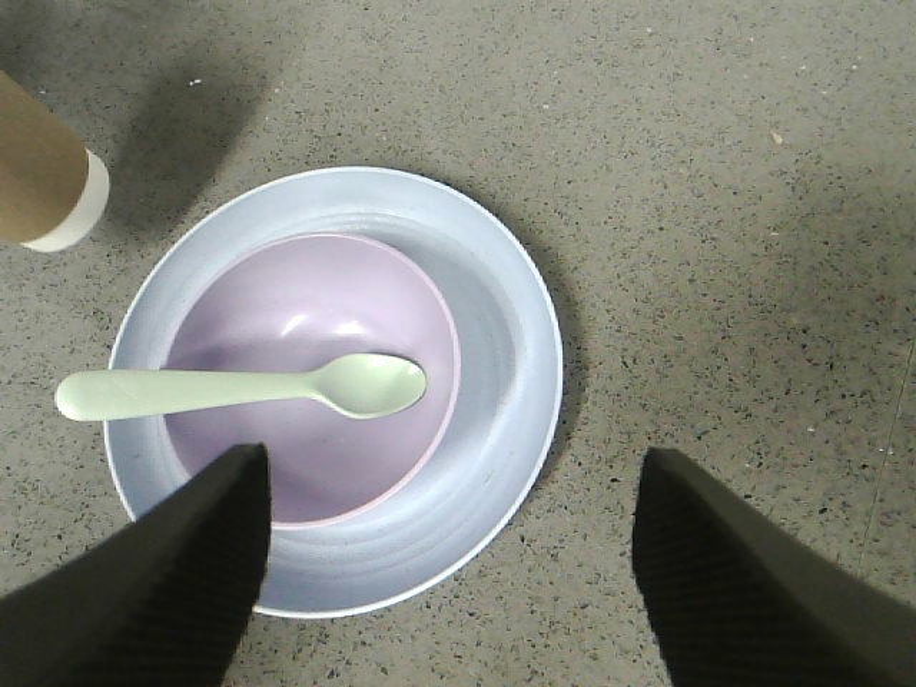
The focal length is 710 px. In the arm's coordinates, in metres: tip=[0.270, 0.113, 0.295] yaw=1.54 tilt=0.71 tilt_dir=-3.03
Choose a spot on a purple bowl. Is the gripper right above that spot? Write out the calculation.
Purple bowl: pixel (312, 299)
Spot straight below the gripper: (502, 540)
Offset right in the image ~ -0.094 m
Offset up in the image ~ 0.115 m
Image right, in the arm's axes = (cos(yaw), sin(yaw)) = (cos(1.54), sin(1.54)) = (0.031, 1.000)
Image up, in the arm's axes = (-sin(yaw), cos(yaw)) = (-1.000, 0.031)
Move = offset right * image right + offset up * image up = -0.094 * (0.031, 1.000) + 0.115 * (-1.000, 0.031) = (-0.118, -0.090) m
New position = tip + move = (0.270, 0.113) + (-0.118, -0.090) = (0.152, 0.023) m
Distance to move = sqrt((-0.118)**2 + (-0.090)**2) = 0.148 m
Lined up (within 0.02 m)? 0.148 >= 0.02, so no
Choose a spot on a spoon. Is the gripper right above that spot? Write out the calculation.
Spoon: pixel (364, 385)
Spot straight below the gripper: (502, 540)
Offset right in the image ~ -0.065 m
Offset up in the image ~ 0.070 m
Image right, in the arm's axes = (cos(yaw), sin(yaw)) = (cos(1.54), sin(1.54)) = (0.031, 1.000)
Image up, in the arm's axes = (-sin(yaw), cos(yaw)) = (-1.000, 0.031)
Move = offset right * image right + offset up * image up = -0.065 * (0.031, 1.000) + 0.070 * (-1.000, 0.031) = (-0.072, -0.063) m
New position = tip + move = (0.270, 0.113) + (-0.072, -0.063) = (0.198, 0.050) m
Distance to move = sqrt((-0.072)**2 + (-0.063)**2) = 0.096 m
Lined up (within 0.02 m)? 0.096 >= 0.02, so no
